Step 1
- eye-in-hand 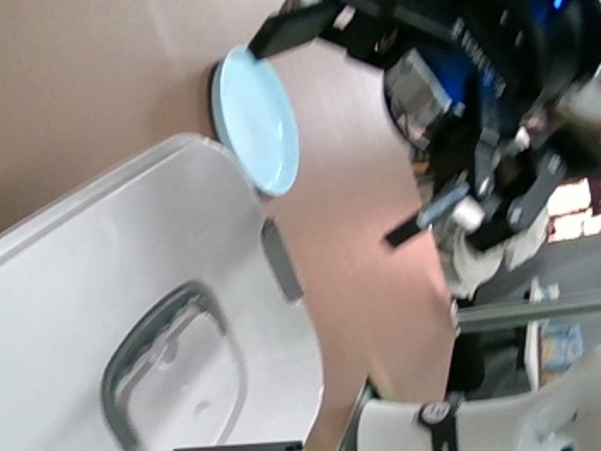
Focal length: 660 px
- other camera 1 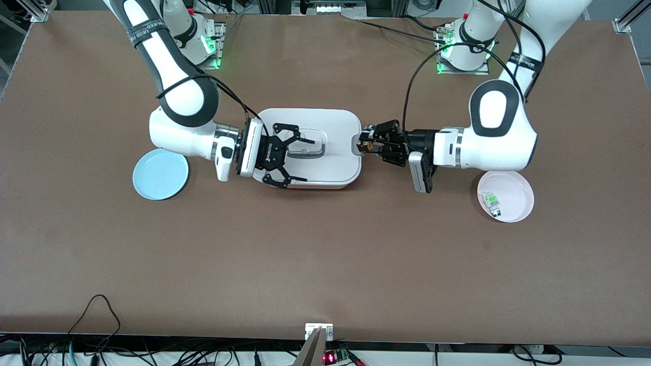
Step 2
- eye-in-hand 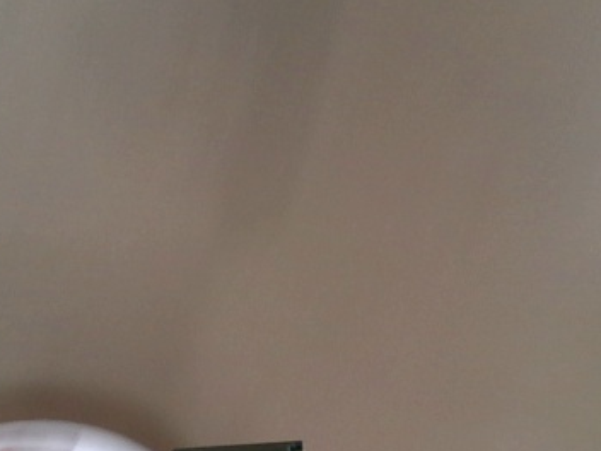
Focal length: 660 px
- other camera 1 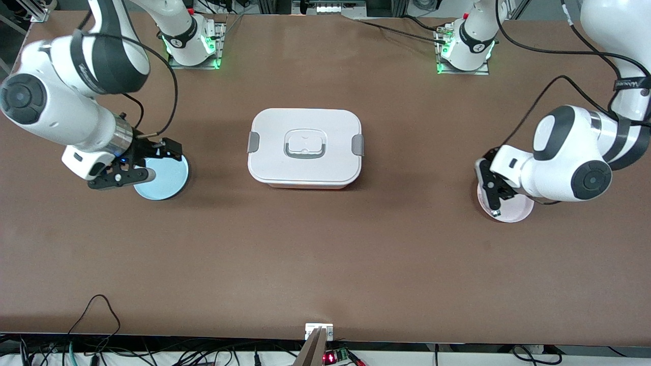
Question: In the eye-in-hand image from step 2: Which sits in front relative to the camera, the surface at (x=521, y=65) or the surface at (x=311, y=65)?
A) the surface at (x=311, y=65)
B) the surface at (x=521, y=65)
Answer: A

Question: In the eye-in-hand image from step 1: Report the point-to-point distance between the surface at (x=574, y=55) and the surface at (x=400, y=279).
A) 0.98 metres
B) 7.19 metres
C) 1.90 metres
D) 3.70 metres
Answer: A

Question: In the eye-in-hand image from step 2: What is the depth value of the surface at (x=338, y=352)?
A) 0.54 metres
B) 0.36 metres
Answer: B

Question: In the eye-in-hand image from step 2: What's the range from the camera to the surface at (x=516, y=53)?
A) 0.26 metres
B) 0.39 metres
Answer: B

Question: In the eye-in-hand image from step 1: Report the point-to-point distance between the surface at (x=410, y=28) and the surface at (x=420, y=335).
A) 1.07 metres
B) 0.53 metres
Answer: A

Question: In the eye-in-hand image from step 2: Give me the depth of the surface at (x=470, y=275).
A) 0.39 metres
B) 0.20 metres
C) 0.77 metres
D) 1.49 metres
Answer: A

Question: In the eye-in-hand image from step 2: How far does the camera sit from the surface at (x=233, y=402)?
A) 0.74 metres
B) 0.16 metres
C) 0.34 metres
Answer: C

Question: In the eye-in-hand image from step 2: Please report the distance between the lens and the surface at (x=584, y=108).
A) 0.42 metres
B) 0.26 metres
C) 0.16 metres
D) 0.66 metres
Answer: A

